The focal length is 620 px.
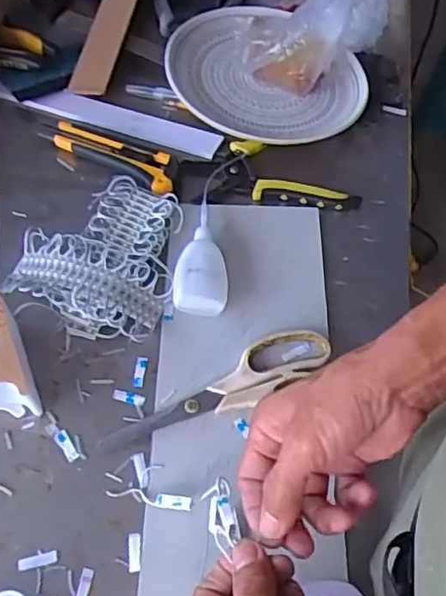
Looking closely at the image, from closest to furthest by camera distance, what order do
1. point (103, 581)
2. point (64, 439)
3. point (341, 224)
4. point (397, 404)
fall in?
1. point (397, 404)
2. point (103, 581)
3. point (64, 439)
4. point (341, 224)

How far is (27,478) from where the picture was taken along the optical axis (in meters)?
0.453

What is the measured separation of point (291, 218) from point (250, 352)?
5.92 inches

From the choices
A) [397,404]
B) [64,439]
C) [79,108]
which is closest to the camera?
[397,404]

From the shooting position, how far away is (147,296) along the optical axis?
20.15 inches

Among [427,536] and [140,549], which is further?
[140,549]

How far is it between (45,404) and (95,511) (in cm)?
9.1

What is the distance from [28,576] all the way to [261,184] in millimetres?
375

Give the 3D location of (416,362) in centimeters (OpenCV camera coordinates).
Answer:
(10.8, 3.6, 34.1)

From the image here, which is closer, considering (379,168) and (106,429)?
(106,429)

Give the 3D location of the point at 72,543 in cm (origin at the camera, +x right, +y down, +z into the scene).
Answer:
(-10.3, 16.7, 42.8)

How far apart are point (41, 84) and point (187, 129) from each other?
0.152 m

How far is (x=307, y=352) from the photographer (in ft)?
1.631

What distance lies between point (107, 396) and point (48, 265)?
11.9 centimetres

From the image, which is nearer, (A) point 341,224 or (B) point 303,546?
(B) point 303,546

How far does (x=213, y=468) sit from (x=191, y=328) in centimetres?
12.3

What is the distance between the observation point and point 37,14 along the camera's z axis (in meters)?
0.735

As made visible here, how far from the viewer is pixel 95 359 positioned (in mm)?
504

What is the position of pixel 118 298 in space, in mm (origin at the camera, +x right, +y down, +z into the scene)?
(-84, 0, 503)

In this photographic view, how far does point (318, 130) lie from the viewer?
0.611m

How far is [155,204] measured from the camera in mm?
562

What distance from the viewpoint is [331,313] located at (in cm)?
52.7

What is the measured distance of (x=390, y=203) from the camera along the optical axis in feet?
1.947
